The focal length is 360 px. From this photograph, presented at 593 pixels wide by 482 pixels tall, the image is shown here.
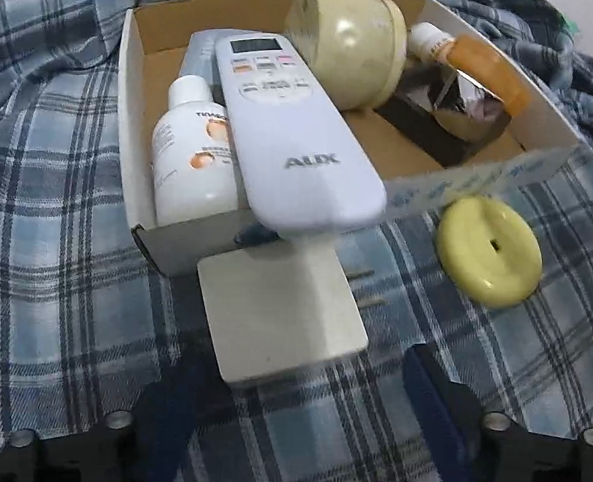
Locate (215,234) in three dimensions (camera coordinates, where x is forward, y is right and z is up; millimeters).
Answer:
(118, -27, 2)

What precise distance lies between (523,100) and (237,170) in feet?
0.64

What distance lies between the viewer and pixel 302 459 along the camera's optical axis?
10.8 centimetres

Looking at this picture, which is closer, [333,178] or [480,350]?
[333,178]

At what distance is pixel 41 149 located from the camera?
5.83 inches

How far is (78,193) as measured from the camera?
6.01 inches

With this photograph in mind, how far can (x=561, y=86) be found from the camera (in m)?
0.25

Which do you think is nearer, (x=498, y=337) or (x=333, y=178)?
(x=333, y=178)

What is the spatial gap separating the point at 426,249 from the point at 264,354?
0.09 metres

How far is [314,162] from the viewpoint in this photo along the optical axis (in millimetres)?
106

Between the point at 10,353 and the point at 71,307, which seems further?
the point at 71,307

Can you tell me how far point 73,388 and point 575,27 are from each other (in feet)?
1.98

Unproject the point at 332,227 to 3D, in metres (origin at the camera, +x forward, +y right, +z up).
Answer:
(0.097, 0.010, 0.004)

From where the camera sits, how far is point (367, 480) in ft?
0.35

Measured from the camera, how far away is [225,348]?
107mm

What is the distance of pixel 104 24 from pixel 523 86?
0.918 ft

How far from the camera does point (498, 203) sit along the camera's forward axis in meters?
0.16
